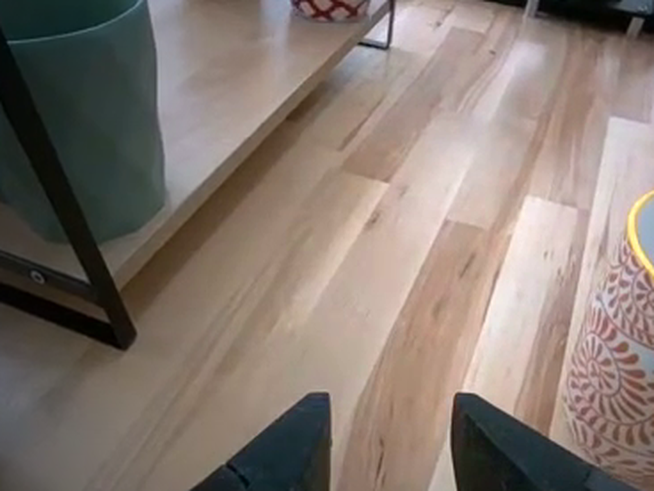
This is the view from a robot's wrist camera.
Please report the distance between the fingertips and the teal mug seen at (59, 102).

19.0 cm

